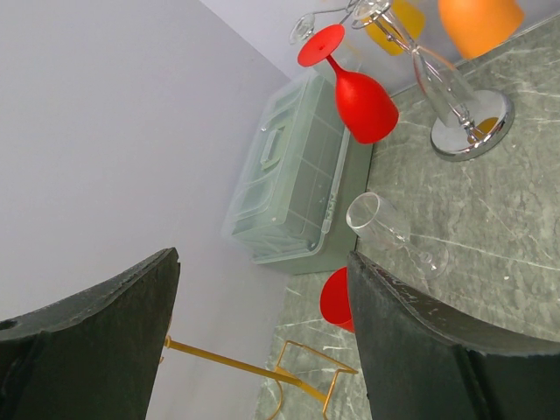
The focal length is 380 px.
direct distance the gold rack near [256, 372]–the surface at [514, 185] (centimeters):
49
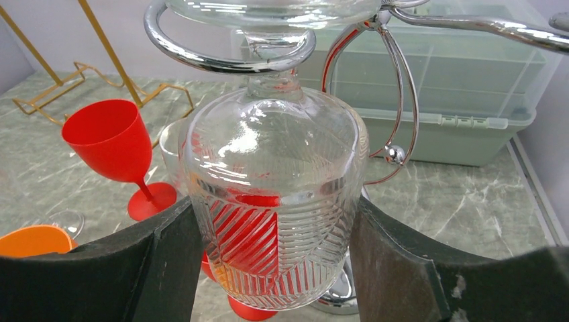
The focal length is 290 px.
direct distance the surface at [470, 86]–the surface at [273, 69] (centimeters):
37
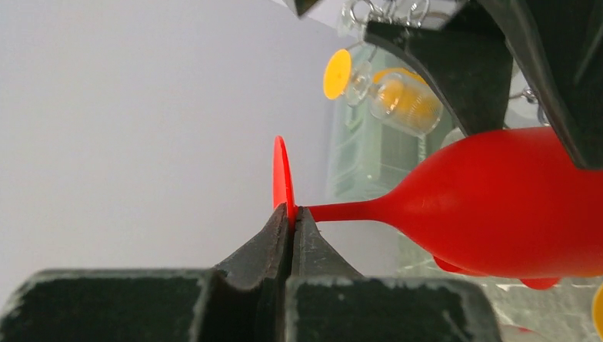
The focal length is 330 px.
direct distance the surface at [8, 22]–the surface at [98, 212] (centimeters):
40
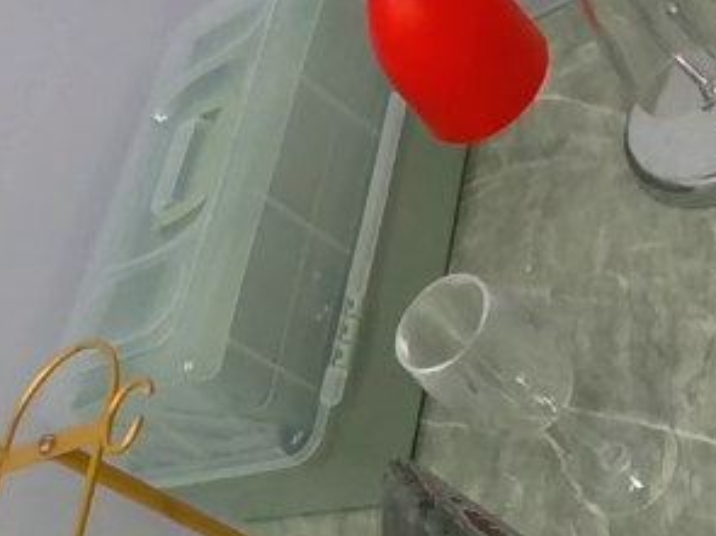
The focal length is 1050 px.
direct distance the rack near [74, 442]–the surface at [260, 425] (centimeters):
25
